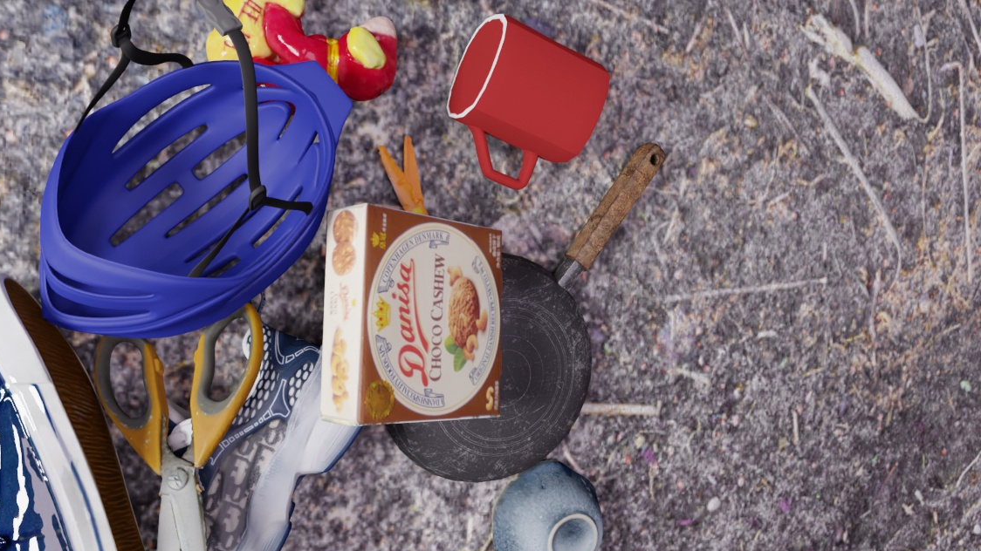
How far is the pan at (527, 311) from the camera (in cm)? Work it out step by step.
Endpoints: (661, 146), (439, 475)
Real size: about 33.9 cm
Apparent size = sqrt((661 - 439)^2 + (475 - 146)^2) = 397 px
Focal length: about 800 px
Depth = focal length * real size / apparent size = 800 * 33.9 / 397 = 68.3 cm
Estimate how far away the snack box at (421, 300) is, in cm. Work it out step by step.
Endpoints: (402, 210), (402, 423)
Real size: about 15.2 cm
Apparent size = 423 - 210 = 213 px
Depth = focal length * real size / apparent size = 800 * 15.2 / 213 = 57.1 cm
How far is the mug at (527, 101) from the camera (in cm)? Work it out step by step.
Endpoints: (557, 42), (486, 178)
Real size: about 12.1 cm
Apparent size = sqrt((557 - 486)^2 + (178 - 42)^2) = 153 px
Depth = focal length * real size / apparent size = 800 * 12.1 / 153 = 63.3 cm
